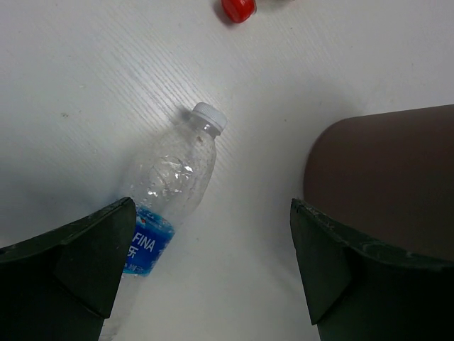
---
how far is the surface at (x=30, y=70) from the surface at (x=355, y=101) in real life 344 mm.
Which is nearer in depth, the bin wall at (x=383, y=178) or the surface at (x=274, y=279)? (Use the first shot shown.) The bin wall at (x=383, y=178).
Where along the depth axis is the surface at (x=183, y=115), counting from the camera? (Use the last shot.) 269 mm.
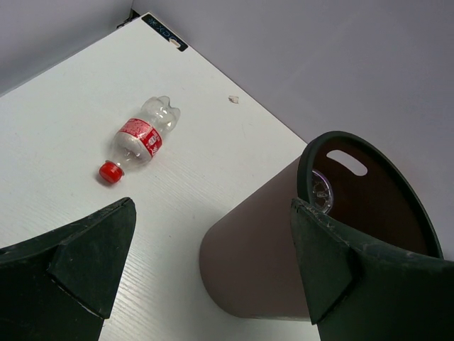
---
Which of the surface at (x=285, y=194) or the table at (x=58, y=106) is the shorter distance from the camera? The surface at (x=285, y=194).
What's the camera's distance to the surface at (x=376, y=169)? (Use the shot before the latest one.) 241 mm.
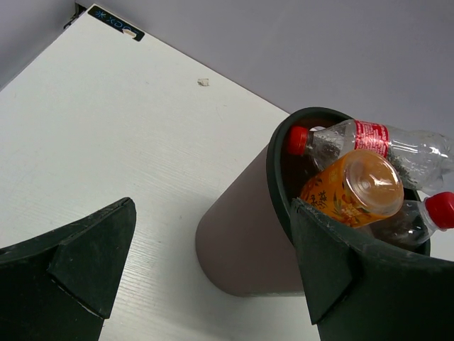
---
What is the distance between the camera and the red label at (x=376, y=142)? 264 mm.
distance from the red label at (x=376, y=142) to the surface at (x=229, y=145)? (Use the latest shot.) 318 mm.
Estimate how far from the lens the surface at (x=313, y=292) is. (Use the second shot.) 111 mm.
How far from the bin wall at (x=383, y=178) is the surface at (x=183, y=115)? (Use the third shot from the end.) 186 mm.
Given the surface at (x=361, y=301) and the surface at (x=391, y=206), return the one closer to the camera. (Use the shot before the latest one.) The surface at (x=361, y=301).
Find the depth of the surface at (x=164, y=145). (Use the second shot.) 480 mm.
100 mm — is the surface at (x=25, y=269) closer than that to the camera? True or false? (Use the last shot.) True.
